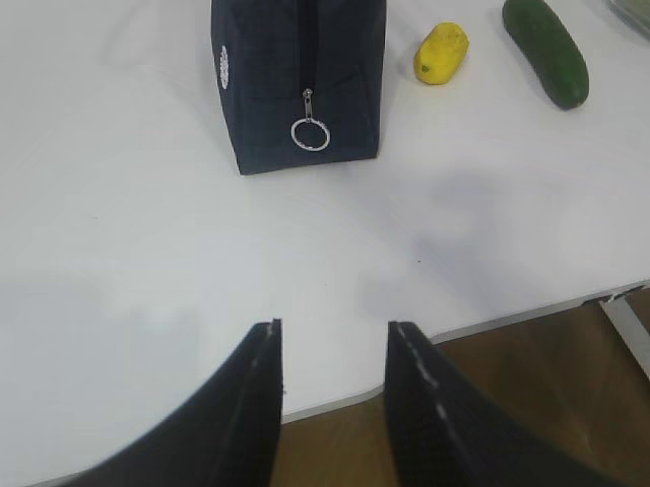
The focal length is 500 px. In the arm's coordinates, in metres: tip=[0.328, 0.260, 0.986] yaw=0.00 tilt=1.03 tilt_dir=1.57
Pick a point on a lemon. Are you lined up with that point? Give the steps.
Lemon: at (442, 53)
Where the gripper would land if lowered straight down: below the picture
Error right in the picture ≈ 0.106 m
Error up in the picture ≈ 0.369 m
Picture right, in the arm's axes = (cos(yaw), sin(yaw)) = (cos(0.00), sin(0.00)) = (1.000, 0.000)
Picture up, in the arm's axes = (-sin(yaw), cos(yaw)) = (0.000, 1.000)
Move = error right × picture right + error up × picture up = 0.106 × (1.000, 0.000) + 0.369 × (0.000, 1.000) = (0.106, 0.369) m
New position = tip + move = (0.328, 0.260) + (0.106, 0.369) = (0.434, 0.629) m
Length of the move = √(0.106² + 0.369²) = 0.384 m
Lined up (within 0.02 m)? 0.384 ≥ 0.02, so no
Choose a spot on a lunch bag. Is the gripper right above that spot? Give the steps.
Lunch bag: at (300, 76)
Where the gripper would land if lowered straight down: below the picture
Error right in the picture ≈ -0.020 m
Error up in the picture ≈ 0.246 m
Picture right, in the arm's axes = (cos(yaw), sin(yaw)) = (cos(0.00), sin(0.00)) = (1.000, 0.000)
Picture up, in the arm's axes = (-sin(yaw), cos(yaw)) = (0.000, 1.000)
Move = error right × picture right + error up × picture up = -0.020 × (1.000, 0.000) + 0.246 × (0.000, 1.000) = (-0.020, 0.246) m
New position = tip + move = (0.328, 0.260) + (-0.020, 0.246) = (0.308, 0.506) m
Length of the move = √((-0.020)² + 0.246²) = 0.247 m
Lined up (within 0.02 m)? 0.247 ≥ 0.02, so no
